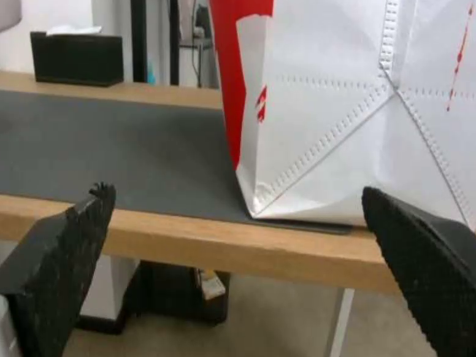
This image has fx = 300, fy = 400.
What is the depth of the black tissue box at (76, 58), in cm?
77.2
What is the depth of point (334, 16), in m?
0.241
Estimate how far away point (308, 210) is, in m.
0.284
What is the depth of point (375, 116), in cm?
25.7
